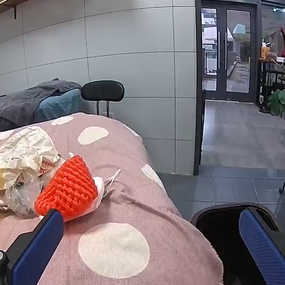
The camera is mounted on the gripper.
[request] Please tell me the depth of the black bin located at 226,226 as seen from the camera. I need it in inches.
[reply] Approximately 20.3 in.
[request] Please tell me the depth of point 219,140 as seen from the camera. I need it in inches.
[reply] Approximately 98.8 in.
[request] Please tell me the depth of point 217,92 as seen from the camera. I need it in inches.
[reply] Approximately 170.3 in.
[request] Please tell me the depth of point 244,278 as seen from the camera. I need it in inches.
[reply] Approximately 20.9 in.
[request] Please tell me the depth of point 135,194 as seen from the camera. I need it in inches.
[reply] Approximately 11.4 in.
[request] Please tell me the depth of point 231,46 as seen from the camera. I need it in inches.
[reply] Approximately 150.9 in.
